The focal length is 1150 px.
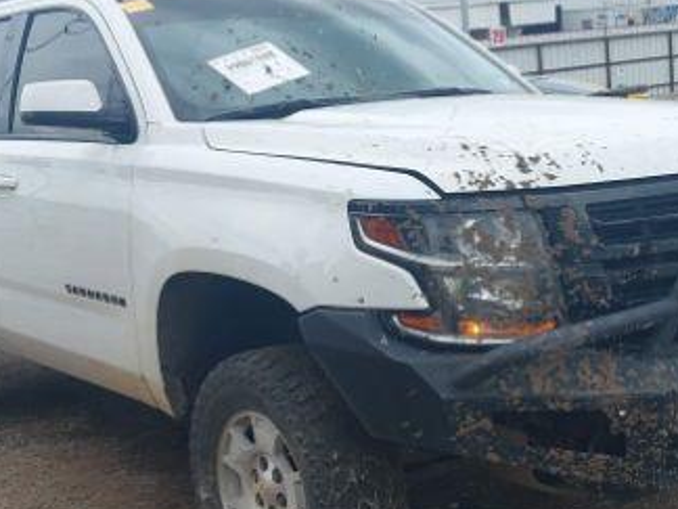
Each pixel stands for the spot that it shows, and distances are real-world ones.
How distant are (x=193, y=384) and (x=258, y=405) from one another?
23.8 inches

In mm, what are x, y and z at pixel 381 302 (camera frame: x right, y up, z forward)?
(107, -121, 2855)

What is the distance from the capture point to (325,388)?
3158 millimetres

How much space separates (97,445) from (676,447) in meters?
3.31

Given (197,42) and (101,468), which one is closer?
(197,42)

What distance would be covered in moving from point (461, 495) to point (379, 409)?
159 centimetres

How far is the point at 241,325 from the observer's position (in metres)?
3.75

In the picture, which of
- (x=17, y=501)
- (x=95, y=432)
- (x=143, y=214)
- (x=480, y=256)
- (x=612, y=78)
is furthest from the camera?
(x=612, y=78)

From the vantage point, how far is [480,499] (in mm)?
4297

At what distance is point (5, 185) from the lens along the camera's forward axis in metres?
4.45

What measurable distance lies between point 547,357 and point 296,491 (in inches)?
35.8

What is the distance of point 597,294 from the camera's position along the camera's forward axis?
284 centimetres

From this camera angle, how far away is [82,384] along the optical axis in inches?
258

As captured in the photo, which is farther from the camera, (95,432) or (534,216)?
(95,432)

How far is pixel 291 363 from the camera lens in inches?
127

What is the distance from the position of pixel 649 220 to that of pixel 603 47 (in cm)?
2022

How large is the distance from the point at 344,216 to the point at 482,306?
43 cm

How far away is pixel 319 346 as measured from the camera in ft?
9.77

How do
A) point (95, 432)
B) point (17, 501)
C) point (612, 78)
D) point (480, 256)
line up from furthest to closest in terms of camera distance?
point (612, 78) → point (95, 432) → point (17, 501) → point (480, 256)

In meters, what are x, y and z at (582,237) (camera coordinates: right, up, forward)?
(0.60, 0.04, 2.84)

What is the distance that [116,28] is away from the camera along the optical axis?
4033mm

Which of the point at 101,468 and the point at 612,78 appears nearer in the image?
the point at 101,468

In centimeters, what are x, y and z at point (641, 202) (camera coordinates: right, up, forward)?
(77, 13, 291)
